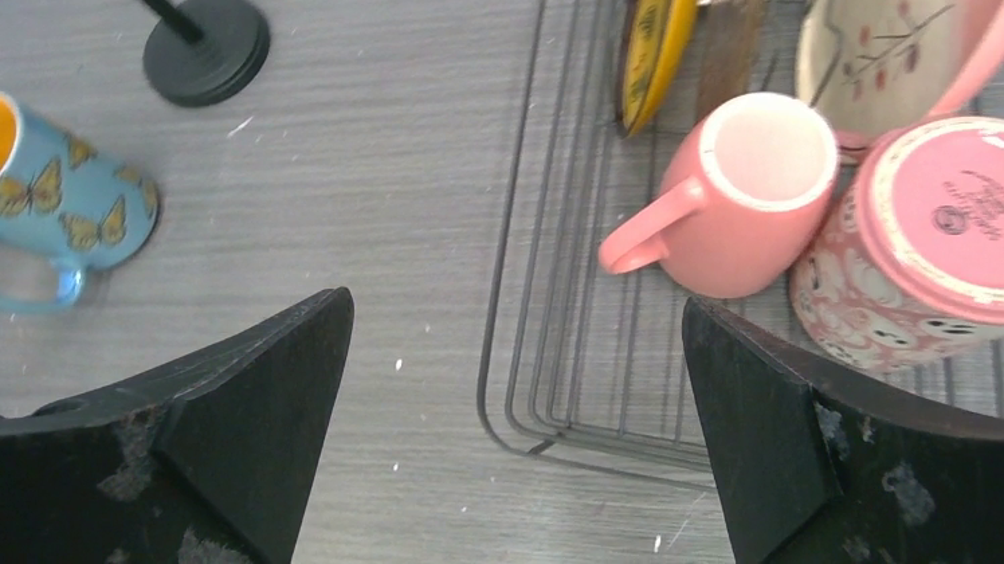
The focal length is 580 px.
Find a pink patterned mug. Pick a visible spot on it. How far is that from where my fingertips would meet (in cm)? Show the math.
Where the fingertips would meet: pixel (512, 309), depth ≈ 14.9 cm
Pink patterned mug: pixel (945, 261), depth ≈ 20.8 cm
Forward = object depth − fingertip depth = 20.8 − 14.9 = 5.9 cm
Right of the fingertips ≈ 15.6 cm
Down from the fingertips ≈ -1.0 cm
Total distance = √(forward² + right² + down²) = √(5.9² + 15.6² + (-1.0)²) = 16.7 cm
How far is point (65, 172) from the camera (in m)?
0.366
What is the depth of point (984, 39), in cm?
21.5
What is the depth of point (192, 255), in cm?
42.9
